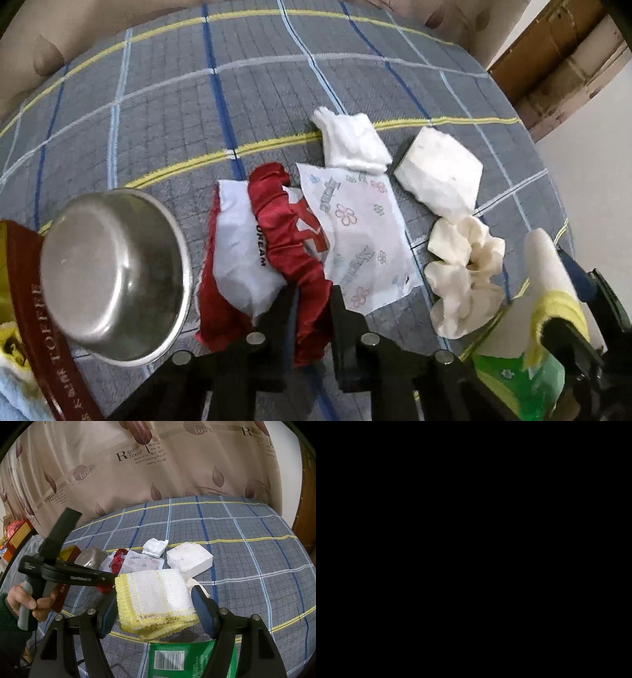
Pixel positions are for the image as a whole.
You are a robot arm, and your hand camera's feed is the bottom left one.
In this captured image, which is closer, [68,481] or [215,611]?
[215,611]

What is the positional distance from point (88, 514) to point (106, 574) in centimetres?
51.1

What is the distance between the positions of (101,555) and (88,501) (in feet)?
1.212

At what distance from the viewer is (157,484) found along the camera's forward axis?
16.65 inches

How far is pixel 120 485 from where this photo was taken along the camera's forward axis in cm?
43.7

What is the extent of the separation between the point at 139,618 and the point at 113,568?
7.12 inches

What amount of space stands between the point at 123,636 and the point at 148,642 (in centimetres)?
4.7

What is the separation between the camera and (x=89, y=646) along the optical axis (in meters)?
0.042

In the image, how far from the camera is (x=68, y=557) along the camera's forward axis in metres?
0.313

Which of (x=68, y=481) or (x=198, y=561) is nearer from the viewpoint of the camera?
(x=198, y=561)

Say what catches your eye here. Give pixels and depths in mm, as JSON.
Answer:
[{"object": "leaf-print curtain", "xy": [158, 470], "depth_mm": 371}, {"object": "yellow-edged cloth", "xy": [158, 595], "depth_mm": 105}]

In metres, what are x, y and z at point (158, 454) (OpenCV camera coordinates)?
(0.005, -0.337, 0.300)

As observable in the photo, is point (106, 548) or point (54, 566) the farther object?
point (106, 548)

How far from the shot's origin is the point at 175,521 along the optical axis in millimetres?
367

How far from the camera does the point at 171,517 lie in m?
0.391

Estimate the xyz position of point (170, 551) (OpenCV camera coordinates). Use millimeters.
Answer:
(26, -9, 248)

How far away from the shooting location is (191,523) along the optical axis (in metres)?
0.340

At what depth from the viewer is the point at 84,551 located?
1.045ft
